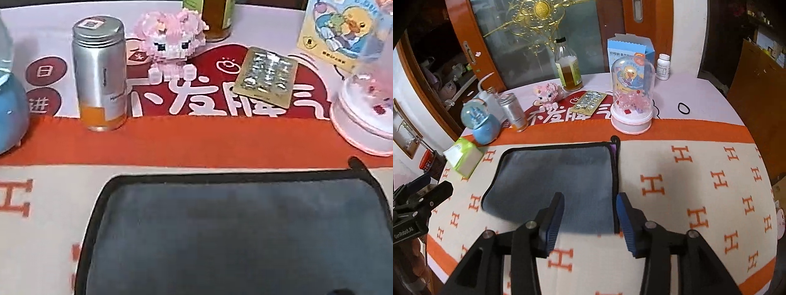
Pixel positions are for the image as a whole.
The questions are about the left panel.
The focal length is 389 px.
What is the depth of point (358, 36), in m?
0.462
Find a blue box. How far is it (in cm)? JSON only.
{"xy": [356, 1], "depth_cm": 42.9}
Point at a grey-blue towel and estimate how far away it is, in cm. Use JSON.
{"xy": [246, 272], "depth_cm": 30.4}
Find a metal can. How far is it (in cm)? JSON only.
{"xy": [101, 74], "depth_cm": 35.6}
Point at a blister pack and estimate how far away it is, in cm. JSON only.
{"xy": [267, 77], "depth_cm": 47.5}
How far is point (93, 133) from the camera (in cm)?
40.7
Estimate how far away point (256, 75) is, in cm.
47.3
